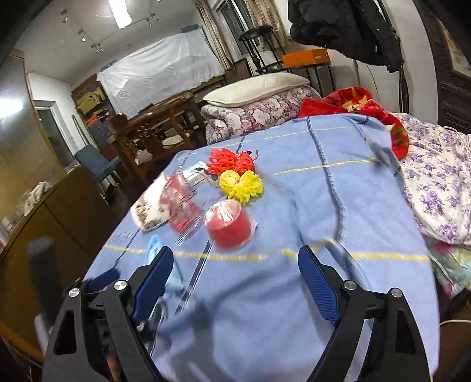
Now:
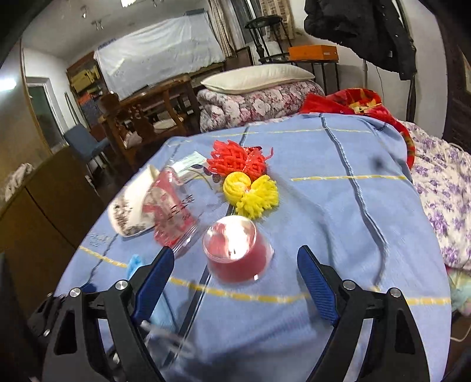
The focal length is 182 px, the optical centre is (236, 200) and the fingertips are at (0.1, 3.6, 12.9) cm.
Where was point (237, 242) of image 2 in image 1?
[226, 215]
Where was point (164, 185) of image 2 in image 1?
[175, 184]
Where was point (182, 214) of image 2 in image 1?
[189, 203]
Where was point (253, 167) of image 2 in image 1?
[243, 166]
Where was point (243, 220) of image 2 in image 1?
[232, 202]
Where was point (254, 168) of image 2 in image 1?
[244, 168]
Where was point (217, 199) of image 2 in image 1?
[217, 195]
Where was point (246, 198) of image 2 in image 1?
[235, 188]
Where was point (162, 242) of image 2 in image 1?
[175, 227]
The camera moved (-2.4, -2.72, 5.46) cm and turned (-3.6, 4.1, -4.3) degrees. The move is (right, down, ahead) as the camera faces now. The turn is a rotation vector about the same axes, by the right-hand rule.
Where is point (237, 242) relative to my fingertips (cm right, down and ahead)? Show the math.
In image 1: (226, 215)
Lens distortion: small
Without the rotation = (226, 215) rotated by (3.6, -4.1, 4.3) degrees = (212, 202)
Shift in y = 202 − 242 = -40 px
Pixels from centre = 202 − 200 = 2 px
Depth = (focal length × move down − pixels from centre × move ahead) ÷ shift = (182 × (-2.72) − 2 × 5.46) ÷ (-40) = (-495.04 − 10.92) ÷ (-40) = -505.96 ÷ (-40) = 12.6 cm
Right of the camera = (x − centre x) × depth ÷ focal length = (237 − 236) × 12.6 ÷ 182 = 0.1 cm
Down from the camera = (y − centre y) × depth ÷ focal length = (242 − 200) × 12.6 ÷ 182 = 2.9 cm
From the fingertips = (right, down, depth) − fingertips = (0.1, 2.9, 12.6) − (0.1, 3.6, 12.9) = (0.0, -0.7, -0.3) cm
If I closed now, would that point be between the fingertips? yes
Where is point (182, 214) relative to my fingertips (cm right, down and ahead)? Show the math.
In image 1: (189, 203)
Lens distortion: small
Without the rotation = (189, 203) rotated by (3.6, -4.1, 4.3) degrees = (175, 187)
Shift in y = 187 − 214 = -27 px
Pixels from centre = 187 − 200 = -13 px
Depth = (focal length × move down − pixels from centre × move ahead) ÷ shift = (182 × (-2.72) − (-13) × 5.46) ÷ (-27) = (-495.04 − (-70.98)) ÷ (-27) = -424.06 ÷ (-27) = 15.7 cm
Right of the camera ≈ -4.8 cm
Down from the camera ≈ 1.3 cm
From the fingertips = (right, down, depth) − fingertips = (-4.8, 1.3, 15.7) − (0.1, 3.6, 12.9) = (-4.9, -2.3, 2.8) cm
If I closed now, would that point be between the fingertips? no
